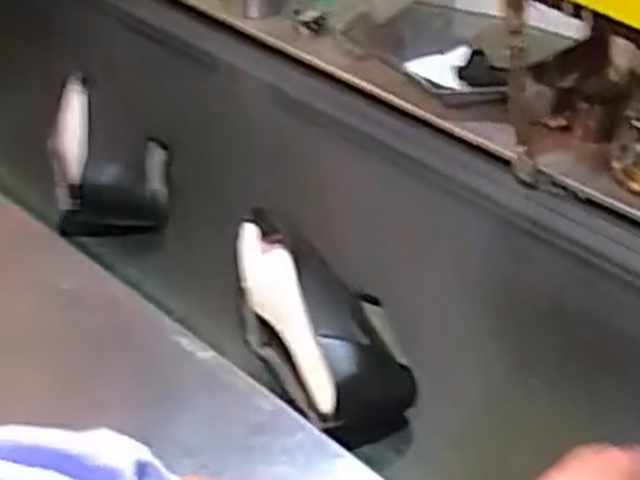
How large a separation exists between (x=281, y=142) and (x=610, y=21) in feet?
1.868

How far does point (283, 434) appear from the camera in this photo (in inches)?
29.53

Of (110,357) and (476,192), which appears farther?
(476,192)

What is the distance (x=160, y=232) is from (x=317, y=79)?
1.191 ft

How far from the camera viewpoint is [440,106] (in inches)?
47.40

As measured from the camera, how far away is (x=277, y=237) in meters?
0.872

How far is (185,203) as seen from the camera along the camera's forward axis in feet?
5.042

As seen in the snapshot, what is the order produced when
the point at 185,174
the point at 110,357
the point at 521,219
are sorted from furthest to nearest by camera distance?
the point at 185,174 → the point at 521,219 → the point at 110,357

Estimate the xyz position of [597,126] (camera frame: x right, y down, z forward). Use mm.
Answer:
(373, -153, 1142)

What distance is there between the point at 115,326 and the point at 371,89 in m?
0.539

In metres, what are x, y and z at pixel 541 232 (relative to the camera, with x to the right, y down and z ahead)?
(0.285, -0.010, 1.112)

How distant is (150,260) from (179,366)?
0.657 feet

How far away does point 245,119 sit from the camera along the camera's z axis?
1.336m

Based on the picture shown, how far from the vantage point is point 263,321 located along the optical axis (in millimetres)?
890

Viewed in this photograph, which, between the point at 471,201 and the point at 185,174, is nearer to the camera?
the point at 471,201

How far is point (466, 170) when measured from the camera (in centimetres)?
120.1

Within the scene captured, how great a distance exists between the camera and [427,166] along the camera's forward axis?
1.233 metres

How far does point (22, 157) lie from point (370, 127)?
0.436 m

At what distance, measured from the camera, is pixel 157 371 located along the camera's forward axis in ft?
2.713

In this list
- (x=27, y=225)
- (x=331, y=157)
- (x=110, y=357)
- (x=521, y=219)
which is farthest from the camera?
(x=331, y=157)

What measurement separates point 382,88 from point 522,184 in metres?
0.270

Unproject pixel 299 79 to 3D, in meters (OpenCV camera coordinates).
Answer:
(-0.027, -0.231, 1.281)

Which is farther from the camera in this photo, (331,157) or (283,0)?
(283,0)
